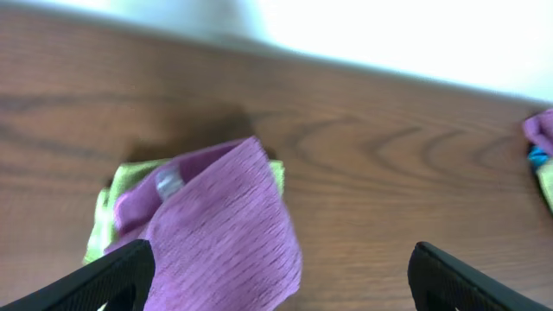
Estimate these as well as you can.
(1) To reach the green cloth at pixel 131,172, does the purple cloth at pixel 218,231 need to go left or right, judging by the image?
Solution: Left.
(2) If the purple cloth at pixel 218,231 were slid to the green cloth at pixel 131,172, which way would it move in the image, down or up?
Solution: Up.
